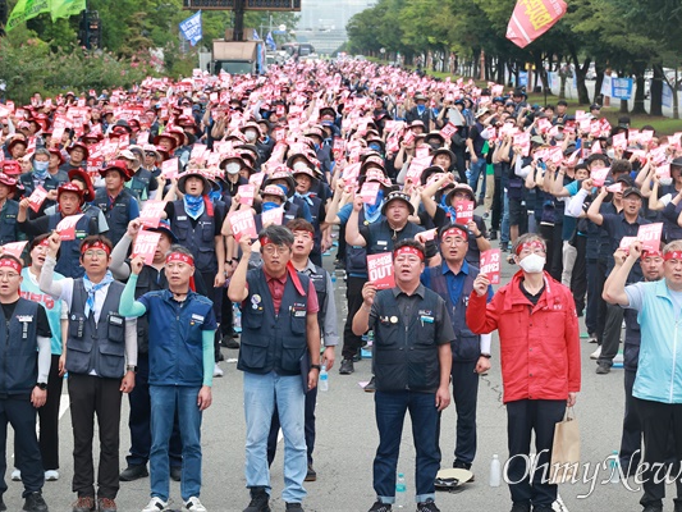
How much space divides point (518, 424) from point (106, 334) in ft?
8.66

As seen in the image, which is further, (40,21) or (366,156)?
(40,21)

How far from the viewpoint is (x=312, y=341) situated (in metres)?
9.12

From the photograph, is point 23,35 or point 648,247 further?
point 23,35

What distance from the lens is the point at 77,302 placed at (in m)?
9.21

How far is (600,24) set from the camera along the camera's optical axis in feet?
159

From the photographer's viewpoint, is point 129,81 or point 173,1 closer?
point 129,81

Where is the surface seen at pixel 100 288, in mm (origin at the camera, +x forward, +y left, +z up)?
(9247, 1540, -209)

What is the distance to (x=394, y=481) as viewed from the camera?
29.3ft

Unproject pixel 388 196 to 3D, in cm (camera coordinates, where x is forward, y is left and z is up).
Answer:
(1222, -40, 50)

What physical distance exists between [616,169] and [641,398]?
6591 mm

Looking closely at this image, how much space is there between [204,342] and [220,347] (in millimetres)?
5602

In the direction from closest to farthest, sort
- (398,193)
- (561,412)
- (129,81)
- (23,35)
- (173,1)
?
(561,412) < (398,193) < (23,35) < (129,81) < (173,1)

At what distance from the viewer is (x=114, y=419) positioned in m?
9.14

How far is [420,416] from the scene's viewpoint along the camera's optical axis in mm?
8923

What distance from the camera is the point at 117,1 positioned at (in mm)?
64291

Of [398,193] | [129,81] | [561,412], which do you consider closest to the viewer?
[561,412]

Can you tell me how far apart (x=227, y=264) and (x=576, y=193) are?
4174mm

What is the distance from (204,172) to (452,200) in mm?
2699

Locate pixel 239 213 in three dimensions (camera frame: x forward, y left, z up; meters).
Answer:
(9.83, 0.69, 0.29)

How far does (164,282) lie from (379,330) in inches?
85.2

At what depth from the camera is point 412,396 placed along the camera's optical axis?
8.90m

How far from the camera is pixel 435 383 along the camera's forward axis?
8876mm
